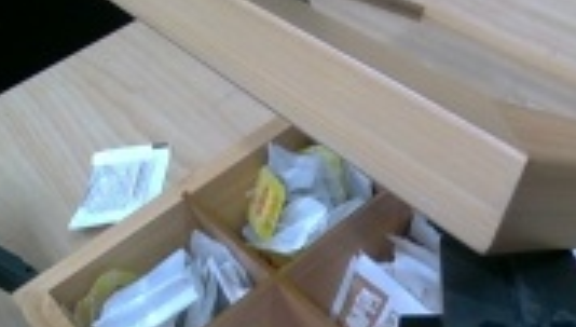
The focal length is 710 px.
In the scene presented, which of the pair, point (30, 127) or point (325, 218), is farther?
point (30, 127)

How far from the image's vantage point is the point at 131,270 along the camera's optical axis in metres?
0.322

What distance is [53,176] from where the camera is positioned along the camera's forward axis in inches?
19.41

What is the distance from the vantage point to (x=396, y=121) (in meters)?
0.093

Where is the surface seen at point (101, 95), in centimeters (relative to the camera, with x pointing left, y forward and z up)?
(12.8, 54.7, 4.7)

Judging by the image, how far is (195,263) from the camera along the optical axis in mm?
315

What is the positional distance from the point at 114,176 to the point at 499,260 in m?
0.404

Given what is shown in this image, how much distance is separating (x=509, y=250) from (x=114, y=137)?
441 mm

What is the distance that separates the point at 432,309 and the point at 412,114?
183 mm

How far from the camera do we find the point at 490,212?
0.082 meters

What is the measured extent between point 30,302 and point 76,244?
0.136 m

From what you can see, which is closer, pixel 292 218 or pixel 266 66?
pixel 266 66

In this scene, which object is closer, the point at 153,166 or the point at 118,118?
the point at 153,166

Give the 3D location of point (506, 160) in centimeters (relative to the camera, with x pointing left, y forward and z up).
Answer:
(-2.5, 7.9, 0.1)

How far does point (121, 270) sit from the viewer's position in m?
0.319

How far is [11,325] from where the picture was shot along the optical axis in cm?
40.7

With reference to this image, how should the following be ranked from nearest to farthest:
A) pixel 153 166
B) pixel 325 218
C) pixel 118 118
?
pixel 325 218 < pixel 153 166 < pixel 118 118

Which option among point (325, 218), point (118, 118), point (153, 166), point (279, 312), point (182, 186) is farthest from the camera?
point (118, 118)

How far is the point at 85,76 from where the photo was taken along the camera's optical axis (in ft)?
1.872

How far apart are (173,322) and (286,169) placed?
84mm

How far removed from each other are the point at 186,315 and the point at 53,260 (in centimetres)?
16.7

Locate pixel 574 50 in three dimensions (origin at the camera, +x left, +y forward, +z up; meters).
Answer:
(-0.186, 0.439, 0.075)

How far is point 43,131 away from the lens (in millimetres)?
533
